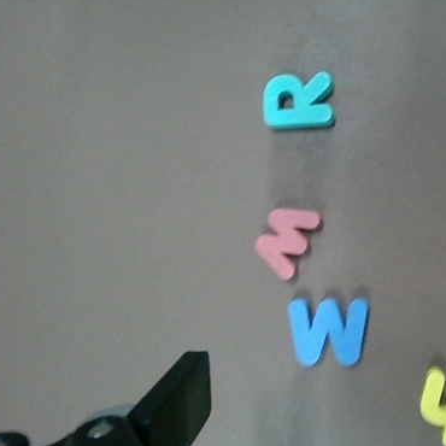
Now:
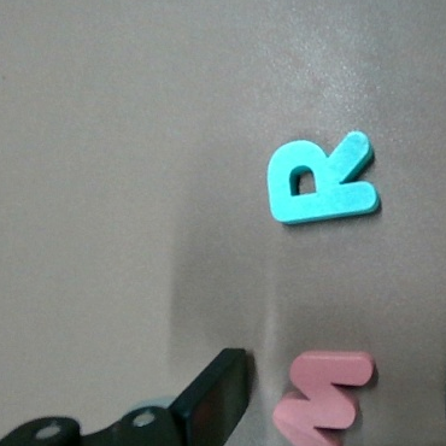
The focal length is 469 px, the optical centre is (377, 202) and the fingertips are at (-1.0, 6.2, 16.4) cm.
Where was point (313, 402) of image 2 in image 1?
[281, 238]
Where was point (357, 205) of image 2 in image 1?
[319, 119]
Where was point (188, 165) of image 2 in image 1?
[210, 86]
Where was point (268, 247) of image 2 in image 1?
[260, 142]
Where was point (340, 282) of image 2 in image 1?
[305, 168]
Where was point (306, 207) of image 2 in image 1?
[286, 117]
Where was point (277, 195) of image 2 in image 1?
[268, 108]
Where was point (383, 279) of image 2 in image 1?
[333, 168]
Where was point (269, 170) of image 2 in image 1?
[265, 92]
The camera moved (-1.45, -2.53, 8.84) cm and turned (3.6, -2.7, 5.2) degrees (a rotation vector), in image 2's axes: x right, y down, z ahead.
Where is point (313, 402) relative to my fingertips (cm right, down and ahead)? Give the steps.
Same point in image 1: (281, 238)
Lens distortion: small
Without the rotation = (281, 238) rotated by (-3.6, 2.7, -5.2) degrees = (308, 275)
Disparity in y = 275 − 402 = -127 px
Pixels from centre = 275 − 202 = 73 px
Depth = (focal length × move down − pixels from centre × move ahead) ÷ disparity = (469 × (-2.53) − 73 × 8.84) ÷ (-127) = (-1186.57 − 645.32) ÷ (-127) = -1831.89 ÷ (-127) = 14.4 cm
Right of the camera = (x − centre x) × depth ÷ focal length = (313 − 377) × 14.4 ÷ 469 = -2.0 cm
Down from the camera = (y − centre y) × depth ÷ focal length = (402 − 202) × 14.4 ÷ 469 = 6.1 cm
Offset = (right, down, depth) − fingertips = (-2.0, 6.1, 14.4) − (-1.0, 6.2, 16.4) = (-1.0, -0.1, -2.0) cm
Between the fingers? yes
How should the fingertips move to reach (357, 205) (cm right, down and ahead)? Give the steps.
Same point in image 1: (319, 119)
Lens distortion: small
Without the rotation = (319, 119) rotated by (-3.6, 2.7, -5.2) degrees = (336, 154)
Disparity in y = 154 − 205 = -51 px
Pixels from centre = 154 − 202 = -48 px
Depth = (focal length × move down − pixels from centre × move ahead) ÷ disparity = (469 × (-2.53) − (-48) × 8.84) ÷ (-51) = (-1186.57 − (-424.32)) ÷ (-51) = -762.25 ÷ (-51) = 14.9 cm
Right of the camera = (x − centre x) × depth ÷ focal length = (357 − 377) × 14.9 ÷ 469 = -0.6 cm
Down from the camera = (y − centre y) × depth ÷ focal length = (205 − 202) × 14.9 ÷ 469 = 0.1 cm
Offset = (right, down, depth) − fingertips = (-0.6, 0.1, 14.9) − (-1.0, 6.2, 16.4) = (0.4, -6.1, -1.5) cm
Between the fingers? no
